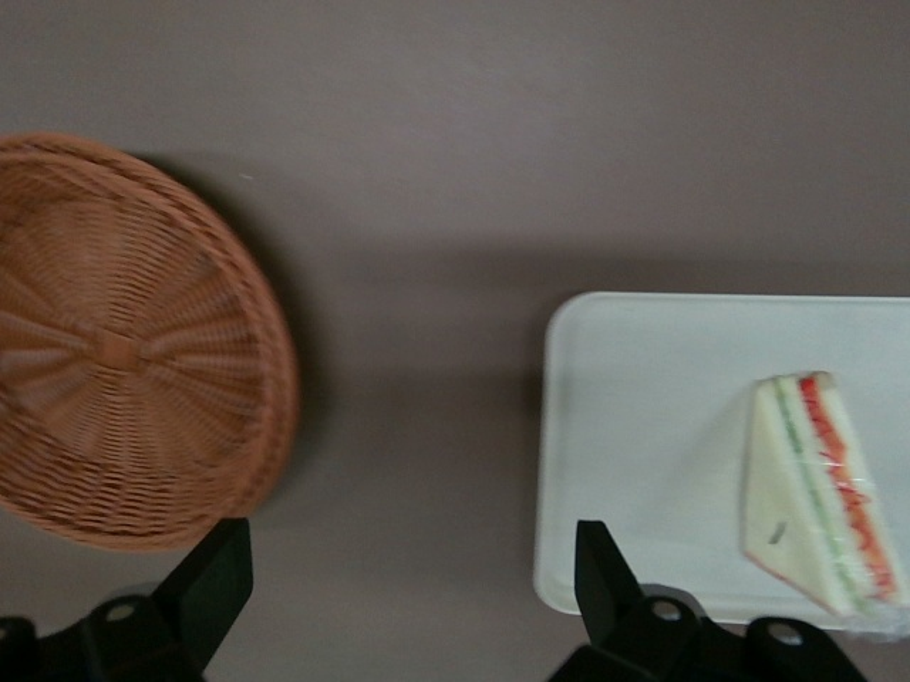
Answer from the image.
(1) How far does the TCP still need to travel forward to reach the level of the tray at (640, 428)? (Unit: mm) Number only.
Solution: 232
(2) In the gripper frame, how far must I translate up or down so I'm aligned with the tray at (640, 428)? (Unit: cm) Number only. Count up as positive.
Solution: -4.5
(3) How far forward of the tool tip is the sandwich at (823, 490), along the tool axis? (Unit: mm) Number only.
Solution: 167
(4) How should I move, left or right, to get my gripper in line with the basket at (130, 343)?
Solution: left
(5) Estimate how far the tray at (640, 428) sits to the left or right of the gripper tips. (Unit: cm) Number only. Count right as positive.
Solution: 14.6
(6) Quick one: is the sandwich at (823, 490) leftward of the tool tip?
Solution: Nope
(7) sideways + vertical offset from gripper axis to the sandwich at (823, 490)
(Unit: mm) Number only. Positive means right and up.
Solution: [240, -65]
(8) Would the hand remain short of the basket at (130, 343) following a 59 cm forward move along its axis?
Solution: Nope
